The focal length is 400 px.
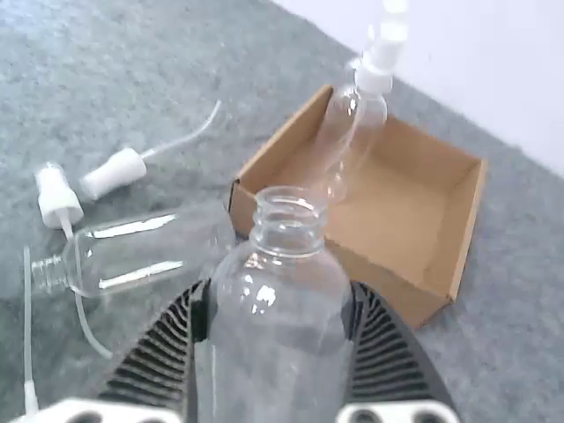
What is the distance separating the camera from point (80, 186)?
0.944 ft

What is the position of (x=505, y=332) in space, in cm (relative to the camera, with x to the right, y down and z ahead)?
(15.8, 8.9, 29.4)

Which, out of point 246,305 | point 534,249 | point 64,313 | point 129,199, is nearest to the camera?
point 246,305

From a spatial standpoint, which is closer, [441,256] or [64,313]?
[64,313]

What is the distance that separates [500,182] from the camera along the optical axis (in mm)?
411

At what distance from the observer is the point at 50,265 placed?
0.246 m

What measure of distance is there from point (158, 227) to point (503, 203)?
1.055ft

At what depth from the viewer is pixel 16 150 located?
0.296 meters

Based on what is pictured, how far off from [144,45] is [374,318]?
41.1cm

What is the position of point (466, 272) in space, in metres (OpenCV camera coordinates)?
(0.142, 0.049, 0.321)

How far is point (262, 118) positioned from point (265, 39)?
15.5 centimetres

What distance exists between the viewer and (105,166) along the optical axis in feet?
0.930

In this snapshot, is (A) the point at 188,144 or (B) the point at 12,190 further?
(A) the point at 188,144

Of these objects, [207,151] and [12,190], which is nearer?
[12,190]

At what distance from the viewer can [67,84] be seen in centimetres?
35.4

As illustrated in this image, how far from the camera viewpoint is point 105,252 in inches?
10.25

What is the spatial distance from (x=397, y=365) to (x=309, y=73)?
1.370 ft

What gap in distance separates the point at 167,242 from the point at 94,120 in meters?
0.139

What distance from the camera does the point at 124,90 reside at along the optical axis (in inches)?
14.41

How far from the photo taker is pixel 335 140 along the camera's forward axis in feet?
0.977

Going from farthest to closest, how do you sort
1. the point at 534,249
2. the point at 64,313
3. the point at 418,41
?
the point at 418,41, the point at 534,249, the point at 64,313

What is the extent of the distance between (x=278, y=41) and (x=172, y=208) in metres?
0.291

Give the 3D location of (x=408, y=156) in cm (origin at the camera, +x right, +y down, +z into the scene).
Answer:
(10.7, -5.1, 36.2)
